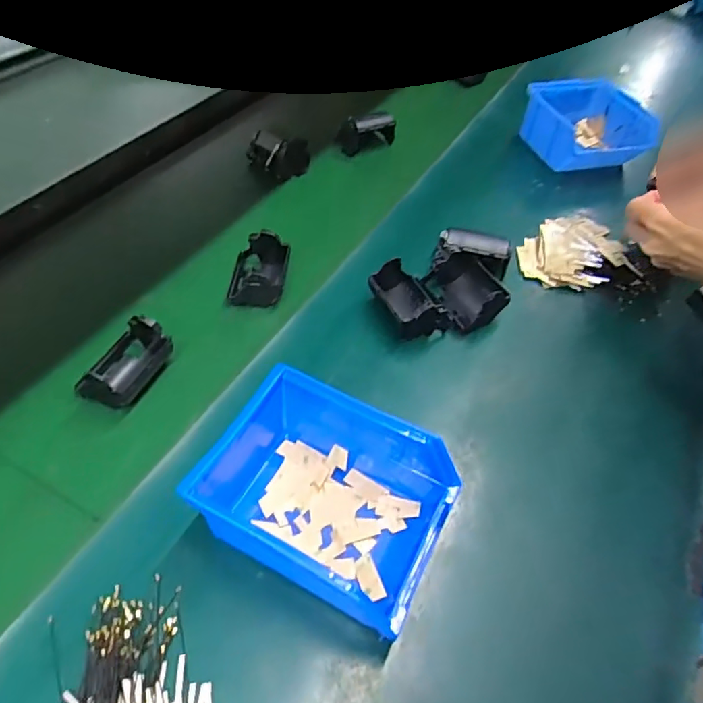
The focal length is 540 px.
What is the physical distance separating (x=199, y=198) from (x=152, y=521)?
41.2cm

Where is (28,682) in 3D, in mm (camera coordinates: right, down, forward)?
(-175, 179, 290)

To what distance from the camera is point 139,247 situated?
1.864ft

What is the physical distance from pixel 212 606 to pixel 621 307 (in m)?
0.44

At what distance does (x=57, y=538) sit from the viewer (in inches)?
14.37

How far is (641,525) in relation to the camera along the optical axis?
364 mm

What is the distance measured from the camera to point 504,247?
1.650 ft

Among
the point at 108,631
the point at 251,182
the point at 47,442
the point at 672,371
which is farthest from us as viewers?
the point at 251,182

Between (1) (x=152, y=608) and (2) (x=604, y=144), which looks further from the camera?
(2) (x=604, y=144)

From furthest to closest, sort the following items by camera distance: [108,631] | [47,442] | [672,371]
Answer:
[672,371], [47,442], [108,631]

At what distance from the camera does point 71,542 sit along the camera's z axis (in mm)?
364

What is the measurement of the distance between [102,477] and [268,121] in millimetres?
554

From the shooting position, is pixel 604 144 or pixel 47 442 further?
pixel 604 144

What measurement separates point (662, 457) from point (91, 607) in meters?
0.41

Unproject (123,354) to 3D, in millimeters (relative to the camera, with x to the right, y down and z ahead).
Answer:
(-195, 3, 458)

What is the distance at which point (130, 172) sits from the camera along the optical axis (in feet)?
2.09

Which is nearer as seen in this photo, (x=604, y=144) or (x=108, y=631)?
(x=108, y=631)

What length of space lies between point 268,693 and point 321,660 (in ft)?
0.11

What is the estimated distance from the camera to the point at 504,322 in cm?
49.5

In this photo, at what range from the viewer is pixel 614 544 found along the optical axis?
371mm

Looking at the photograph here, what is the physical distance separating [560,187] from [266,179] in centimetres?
35.8

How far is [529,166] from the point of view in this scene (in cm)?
66.8

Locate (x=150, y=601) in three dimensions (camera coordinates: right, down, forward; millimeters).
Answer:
(-121, 150, 321)
